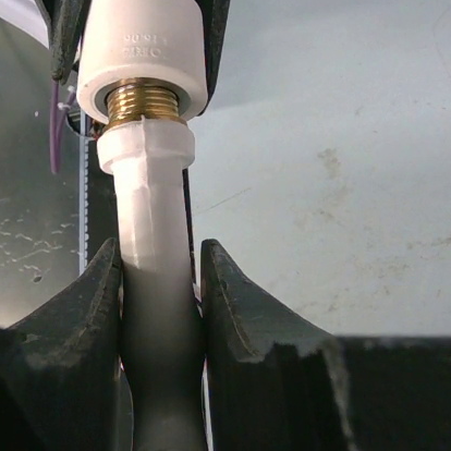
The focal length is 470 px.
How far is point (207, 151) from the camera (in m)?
0.577
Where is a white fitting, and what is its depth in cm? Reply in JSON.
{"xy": [142, 34], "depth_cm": 12.5}
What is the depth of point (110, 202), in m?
0.591
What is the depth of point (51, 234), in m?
0.603
